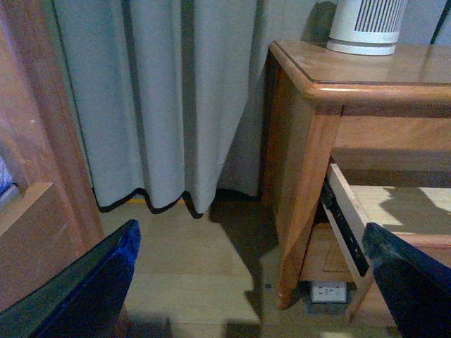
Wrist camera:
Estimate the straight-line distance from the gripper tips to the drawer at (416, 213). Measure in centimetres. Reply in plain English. Roughly 39.4 centimetres.
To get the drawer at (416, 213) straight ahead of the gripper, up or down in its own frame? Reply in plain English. Move the gripper down.
